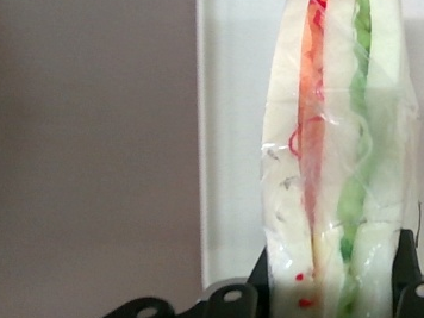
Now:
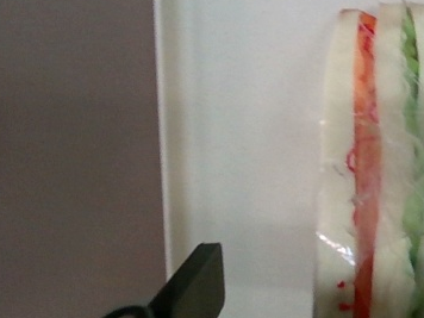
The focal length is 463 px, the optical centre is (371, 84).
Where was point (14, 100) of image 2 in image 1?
[67, 99]
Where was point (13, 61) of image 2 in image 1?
[68, 66]
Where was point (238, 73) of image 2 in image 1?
[264, 78]
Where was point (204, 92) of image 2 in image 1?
[235, 93]
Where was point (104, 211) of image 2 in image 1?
[145, 190]
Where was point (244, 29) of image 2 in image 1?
[270, 44]
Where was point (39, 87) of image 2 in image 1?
[90, 88]
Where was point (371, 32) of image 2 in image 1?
moved
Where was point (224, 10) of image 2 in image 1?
[254, 29]
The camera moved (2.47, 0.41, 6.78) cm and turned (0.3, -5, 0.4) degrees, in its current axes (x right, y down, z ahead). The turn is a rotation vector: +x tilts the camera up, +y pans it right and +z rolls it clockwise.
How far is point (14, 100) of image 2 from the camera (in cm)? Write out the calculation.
Same point in image 1: (67, 99)
Lens distortion: small
With the camera's turn undone = (67, 99) rotated by (-0.3, 5, -0.4) degrees = (122, 102)
Parallax in x = 122 - 14 = 108 px
Pixels from centre = 122 - 371 = -249 px
Depth = (focal length · move right - pixels from centre · move ahead) / parallax = (463 · 2.47 - (-249) · 6.78) / 108 = (1143.61 - (-1688.22)) / 108 = 2831.83 / 108 = 26.2 cm
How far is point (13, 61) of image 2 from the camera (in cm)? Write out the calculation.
Same point in image 1: (68, 66)
Lens distortion: small
With the camera's turn undone = (68, 66) rotated by (-0.3, 5, -0.4) degrees = (123, 71)
Parallax in x = 123 - 13 = 110 px
Pixels from centre = 123 - 371 = -248 px
Depth = (focal length · move right - pixels from centre · move ahead) / parallax = (463 · 2.47 - (-248) · 6.78) / 110 = (1143.61 - (-1681.44)) / 110 = 2825.05 / 110 = 25.7 cm
